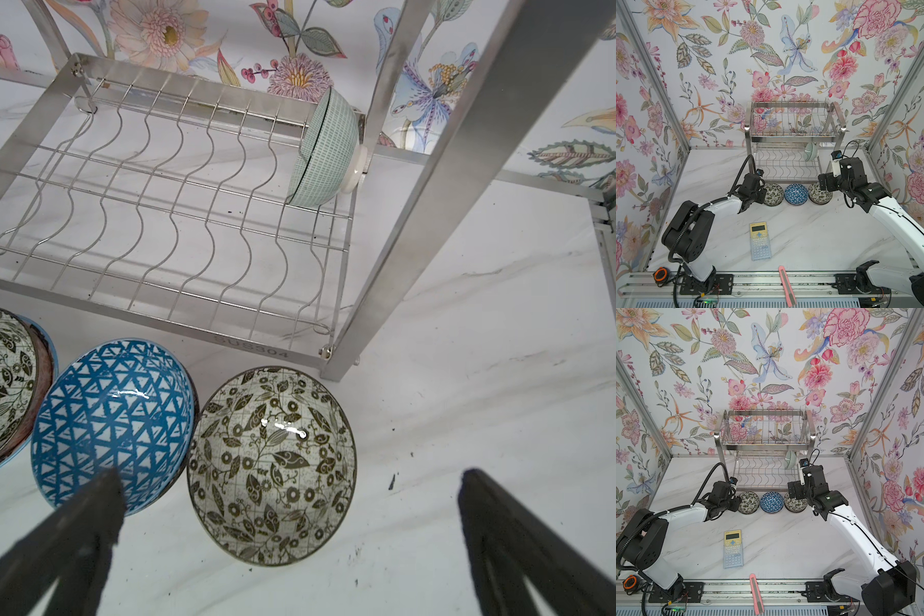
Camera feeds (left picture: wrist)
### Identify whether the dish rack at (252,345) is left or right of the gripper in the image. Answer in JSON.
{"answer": "left"}

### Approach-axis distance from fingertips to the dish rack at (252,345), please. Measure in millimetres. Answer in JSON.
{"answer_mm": 178}

